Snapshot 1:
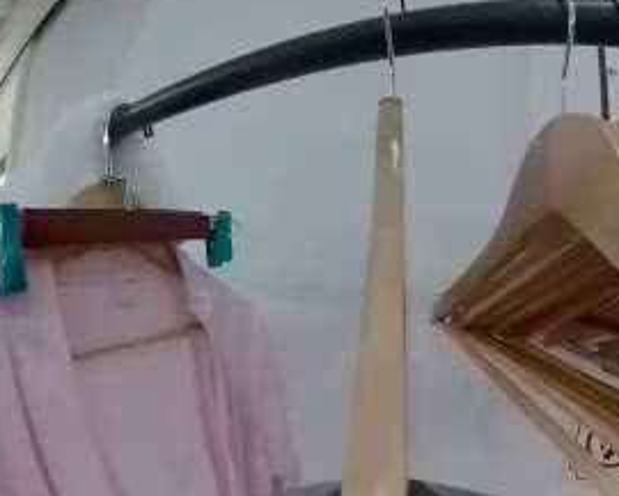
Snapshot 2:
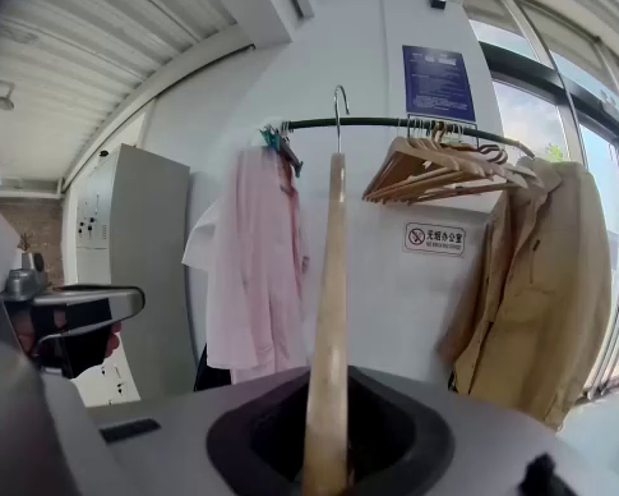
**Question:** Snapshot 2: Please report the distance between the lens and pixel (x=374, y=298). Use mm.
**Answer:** 733 millimetres.

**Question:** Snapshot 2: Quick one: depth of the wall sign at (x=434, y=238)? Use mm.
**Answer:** Depth: 663 millimetres.

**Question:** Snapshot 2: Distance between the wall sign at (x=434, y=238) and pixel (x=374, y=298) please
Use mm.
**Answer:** Around 342 millimetres, point to point.

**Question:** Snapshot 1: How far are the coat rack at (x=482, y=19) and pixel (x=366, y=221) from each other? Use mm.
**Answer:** That's roughly 296 millimetres.

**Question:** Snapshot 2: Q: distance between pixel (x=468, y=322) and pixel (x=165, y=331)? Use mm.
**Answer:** 1444 millimetres or so.

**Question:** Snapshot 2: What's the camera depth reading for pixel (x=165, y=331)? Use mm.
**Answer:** That's 876 millimetres.

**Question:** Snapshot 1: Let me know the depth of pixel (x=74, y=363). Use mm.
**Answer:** 273 millimetres or so.

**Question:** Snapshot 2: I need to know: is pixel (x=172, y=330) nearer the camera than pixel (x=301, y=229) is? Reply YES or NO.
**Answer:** NO

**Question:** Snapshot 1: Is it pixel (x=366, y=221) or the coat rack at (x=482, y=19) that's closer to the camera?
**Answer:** Pretty sure it's the coat rack at (x=482, y=19).

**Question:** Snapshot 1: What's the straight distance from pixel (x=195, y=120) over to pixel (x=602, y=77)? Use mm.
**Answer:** About 585 millimetres.

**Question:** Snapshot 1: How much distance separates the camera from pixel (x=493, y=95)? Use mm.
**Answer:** It's about 349 millimetres away.

